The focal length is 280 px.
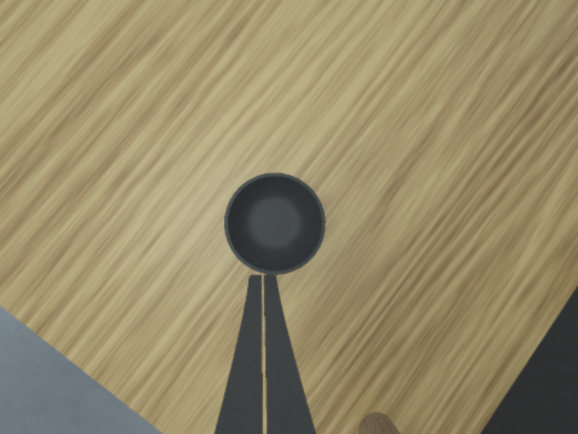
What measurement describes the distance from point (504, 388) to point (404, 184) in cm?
20.8

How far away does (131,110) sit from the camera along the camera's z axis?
0.787 ft

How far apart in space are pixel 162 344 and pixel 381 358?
197 mm

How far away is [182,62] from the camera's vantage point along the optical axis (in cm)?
24.5

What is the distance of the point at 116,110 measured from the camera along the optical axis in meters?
0.238

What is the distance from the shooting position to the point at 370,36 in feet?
0.886

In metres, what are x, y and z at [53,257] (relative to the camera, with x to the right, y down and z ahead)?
(-0.211, 0.035, 0.234)

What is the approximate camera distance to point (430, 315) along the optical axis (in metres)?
0.282

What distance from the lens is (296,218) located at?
259 millimetres

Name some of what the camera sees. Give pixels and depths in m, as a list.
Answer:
- bowl (274,223): 0.256 m

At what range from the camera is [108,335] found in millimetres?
242

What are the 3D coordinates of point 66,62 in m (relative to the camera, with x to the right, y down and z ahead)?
(-0.208, -0.144, 0.231)

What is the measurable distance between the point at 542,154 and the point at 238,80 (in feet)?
0.998

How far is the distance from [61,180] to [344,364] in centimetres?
30.7

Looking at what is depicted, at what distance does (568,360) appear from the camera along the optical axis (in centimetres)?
50.2
